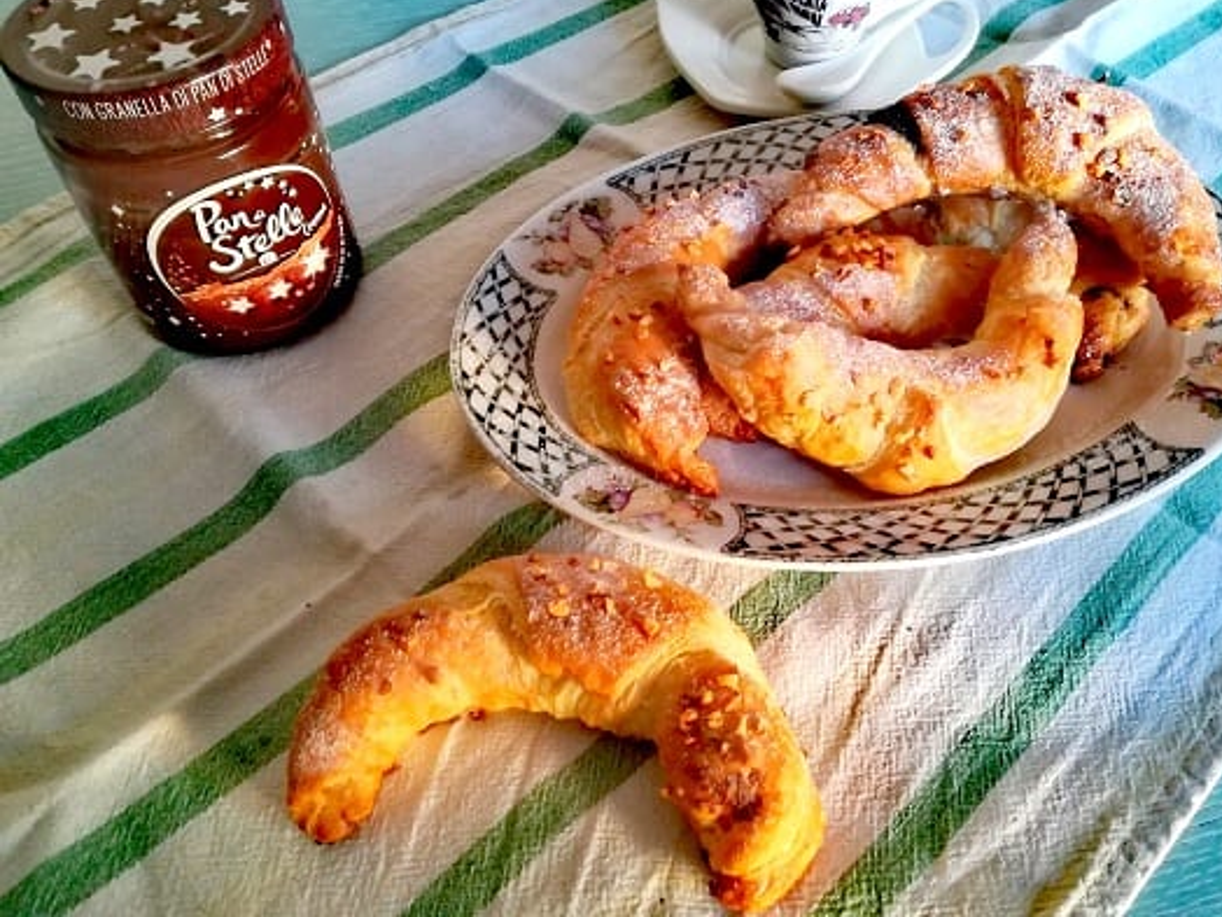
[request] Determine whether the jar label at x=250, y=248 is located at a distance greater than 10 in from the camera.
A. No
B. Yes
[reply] B.
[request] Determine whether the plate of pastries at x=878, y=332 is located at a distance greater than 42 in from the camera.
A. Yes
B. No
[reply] B.
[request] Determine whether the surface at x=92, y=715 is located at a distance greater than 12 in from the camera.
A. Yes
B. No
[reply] A.
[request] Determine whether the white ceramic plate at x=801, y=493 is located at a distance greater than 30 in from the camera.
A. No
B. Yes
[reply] A.
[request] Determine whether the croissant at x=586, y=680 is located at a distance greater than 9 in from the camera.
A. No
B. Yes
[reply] B.
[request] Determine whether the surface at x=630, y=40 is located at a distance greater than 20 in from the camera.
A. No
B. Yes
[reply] B.
